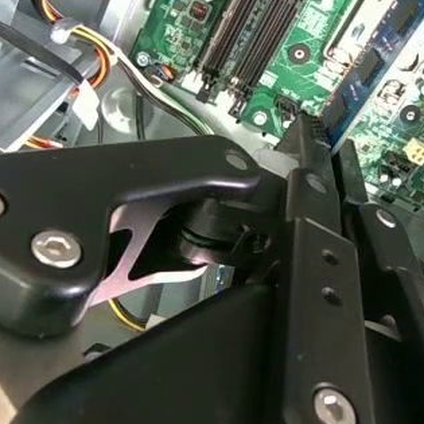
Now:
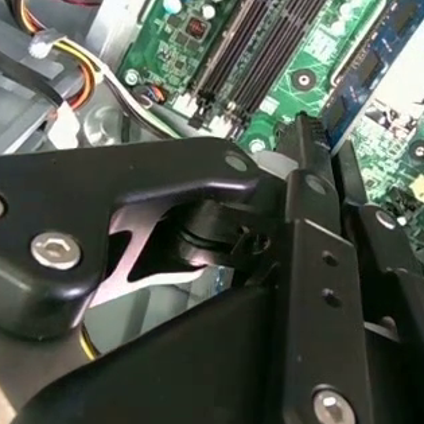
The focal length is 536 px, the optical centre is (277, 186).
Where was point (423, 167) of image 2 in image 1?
[414, 131]
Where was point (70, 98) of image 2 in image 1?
[89, 78]
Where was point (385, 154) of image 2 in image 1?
[378, 119]
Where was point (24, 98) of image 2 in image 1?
[49, 79]
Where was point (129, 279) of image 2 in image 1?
on the gripper
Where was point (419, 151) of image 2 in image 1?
[409, 115]
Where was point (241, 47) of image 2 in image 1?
[240, 26]
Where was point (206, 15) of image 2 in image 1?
out of view
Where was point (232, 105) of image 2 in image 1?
[235, 80]
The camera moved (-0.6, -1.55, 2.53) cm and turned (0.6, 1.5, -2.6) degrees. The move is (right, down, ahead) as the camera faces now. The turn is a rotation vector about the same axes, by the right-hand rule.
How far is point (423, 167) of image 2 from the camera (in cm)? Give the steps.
Match in image 1: (414, 131)
Lens distortion: small
Corrected for the turn = (414, 131) rotated by (-0.6, -1.5, 2.6) degrees = (401, 143)
Disparity in y = 143 − 167 = -24 px
Pixels from centre = 143 − 186 = -43 px
Depth = (focal length × move down − pixels from centre × move ahead) ÷ disparity = (536 × (-1.55) − (-43) × 2.53) ÷ (-24) = (-830.8 − (-108.79)) ÷ (-24) = -722.01 ÷ (-24) = 30.1 cm
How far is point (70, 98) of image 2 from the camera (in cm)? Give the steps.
Match in image 1: (89, 78)
Lens distortion: small
Corrected for the turn = (89, 78) rotated by (-0.6, -1.5, 2.6) degrees = (79, 74)
Disparity in y = 74 − 98 = -24 px
Pixels from centre = 74 − 186 = -112 px
Depth = (focal length × move down − pixels from centre × move ahead) ÷ disparity = (536 × (-1.55) − (-112) × 2.53) ÷ (-24) = (-830.8 − (-283.36)) ÷ (-24) = -547.44 ÷ (-24) = 22.8 cm
